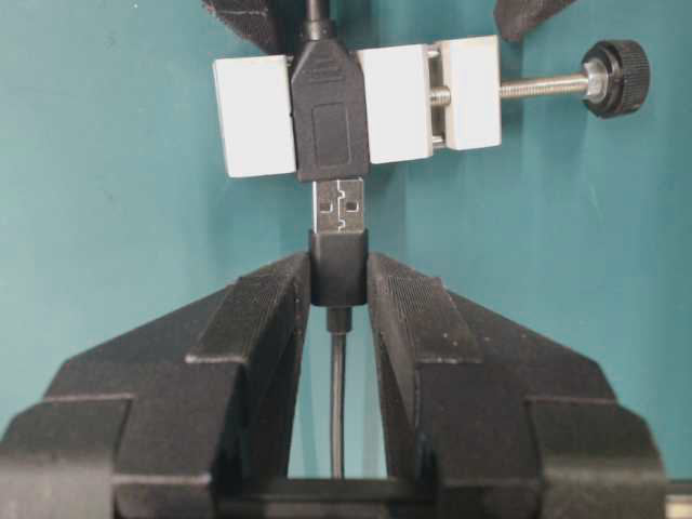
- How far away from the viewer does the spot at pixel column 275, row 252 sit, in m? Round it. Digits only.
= 0.18
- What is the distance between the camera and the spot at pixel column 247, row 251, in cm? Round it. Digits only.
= 18
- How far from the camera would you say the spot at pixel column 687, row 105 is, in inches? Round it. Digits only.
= 7
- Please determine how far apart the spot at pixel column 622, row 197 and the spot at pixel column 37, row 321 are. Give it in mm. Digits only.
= 160
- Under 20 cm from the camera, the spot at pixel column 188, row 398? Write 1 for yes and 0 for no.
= 1
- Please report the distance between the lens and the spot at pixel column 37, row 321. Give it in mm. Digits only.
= 186
